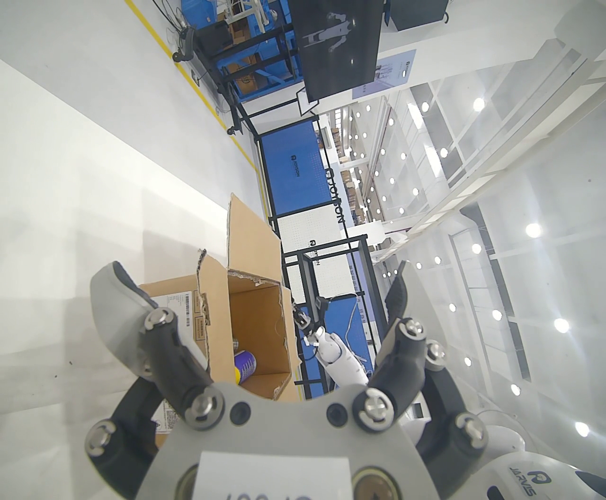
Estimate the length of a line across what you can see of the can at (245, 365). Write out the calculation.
True size ≈ 6.3 cm
Edges: (243, 351), (247, 379)
Size in the image = √((247 − 243)² + (379 − 351)²) = 28 px
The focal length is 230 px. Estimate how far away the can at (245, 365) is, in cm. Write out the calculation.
Depth = focal length × true size ÷ size in the image = 230 × 6.3 ÷ 28 = 51.8 cm
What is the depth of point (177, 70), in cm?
184.5
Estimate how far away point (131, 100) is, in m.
1.282
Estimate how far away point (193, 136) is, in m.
1.918
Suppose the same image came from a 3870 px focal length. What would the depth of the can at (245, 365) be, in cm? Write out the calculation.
Depth = focal length × true size ÷ size in the image = 3870 × 6.3 ÷ 28 = 870.8 cm
